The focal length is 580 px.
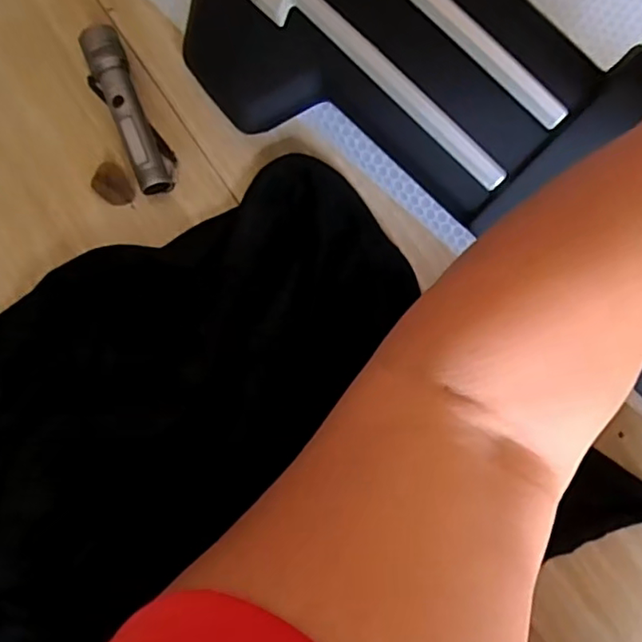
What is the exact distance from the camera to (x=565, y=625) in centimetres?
54.6

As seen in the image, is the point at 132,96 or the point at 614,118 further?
the point at 132,96

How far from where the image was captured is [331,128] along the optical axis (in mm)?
546

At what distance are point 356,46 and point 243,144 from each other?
173mm

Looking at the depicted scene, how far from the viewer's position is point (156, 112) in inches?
22.85

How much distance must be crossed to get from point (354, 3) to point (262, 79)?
100 mm

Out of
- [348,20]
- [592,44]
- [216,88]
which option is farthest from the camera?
[592,44]

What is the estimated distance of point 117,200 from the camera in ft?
1.844

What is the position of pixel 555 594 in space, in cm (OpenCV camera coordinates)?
(22.3, 26.0, 55.0)

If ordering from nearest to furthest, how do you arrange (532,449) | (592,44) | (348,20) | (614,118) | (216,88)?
(532,449)
(614,118)
(348,20)
(216,88)
(592,44)

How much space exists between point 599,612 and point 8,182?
2.308 ft

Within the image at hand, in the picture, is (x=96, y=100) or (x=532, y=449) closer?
(x=532, y=449)

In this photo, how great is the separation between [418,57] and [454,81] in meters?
0.034

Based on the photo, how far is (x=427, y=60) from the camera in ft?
1.428

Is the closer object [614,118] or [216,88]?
[614,118]

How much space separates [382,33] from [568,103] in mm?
148

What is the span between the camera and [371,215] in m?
0.568

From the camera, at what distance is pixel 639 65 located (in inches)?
15.75

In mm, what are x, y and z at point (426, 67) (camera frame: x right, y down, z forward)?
(79, -192, 437)

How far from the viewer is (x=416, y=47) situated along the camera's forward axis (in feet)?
1.431

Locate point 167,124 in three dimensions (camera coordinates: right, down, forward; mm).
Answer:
(-154, -196, 580)

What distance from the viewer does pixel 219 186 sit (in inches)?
22.60

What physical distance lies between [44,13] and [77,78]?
76 millimetres
